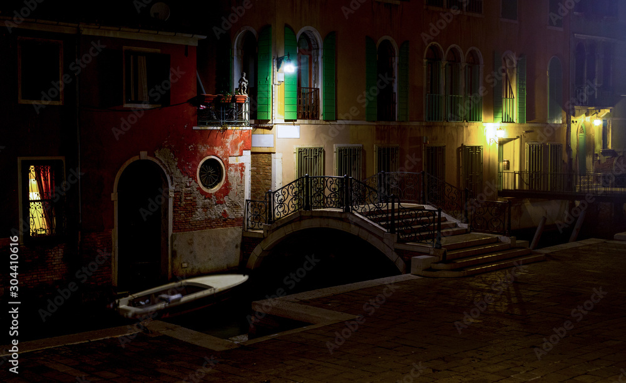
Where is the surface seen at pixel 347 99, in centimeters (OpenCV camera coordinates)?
(102, -271, 2002)

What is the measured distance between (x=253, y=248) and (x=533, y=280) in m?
8.24

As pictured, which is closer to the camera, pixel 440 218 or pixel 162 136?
pixel 440 218

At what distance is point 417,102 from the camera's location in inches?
856

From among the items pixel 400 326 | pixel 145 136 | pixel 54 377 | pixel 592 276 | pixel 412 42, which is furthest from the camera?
pixel 412 42

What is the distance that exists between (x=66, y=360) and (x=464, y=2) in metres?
18.5

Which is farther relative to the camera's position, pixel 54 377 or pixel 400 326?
pixel 400 326

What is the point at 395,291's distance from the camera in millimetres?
12070

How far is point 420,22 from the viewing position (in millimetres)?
21750

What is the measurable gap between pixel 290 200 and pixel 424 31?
770 cm

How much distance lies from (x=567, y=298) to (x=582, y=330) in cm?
208

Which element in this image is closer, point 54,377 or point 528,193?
point 54,377

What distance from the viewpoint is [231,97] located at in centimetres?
1764

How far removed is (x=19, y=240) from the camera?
14906 millimetres

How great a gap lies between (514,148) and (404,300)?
49.6ft

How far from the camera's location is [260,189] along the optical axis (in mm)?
19141

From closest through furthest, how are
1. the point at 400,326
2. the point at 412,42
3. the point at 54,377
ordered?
the point at 54,377 < the point at 400,326 < the point at 412,42

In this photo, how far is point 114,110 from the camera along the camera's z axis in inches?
641

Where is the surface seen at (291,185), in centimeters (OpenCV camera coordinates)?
(-60, -17, 1898)

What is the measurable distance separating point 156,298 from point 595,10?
22415mm

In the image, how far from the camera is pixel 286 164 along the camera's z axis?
1897 centimetres

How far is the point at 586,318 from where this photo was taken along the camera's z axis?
1012 cm

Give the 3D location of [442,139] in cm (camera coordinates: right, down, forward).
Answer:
(427, -170, 2242)
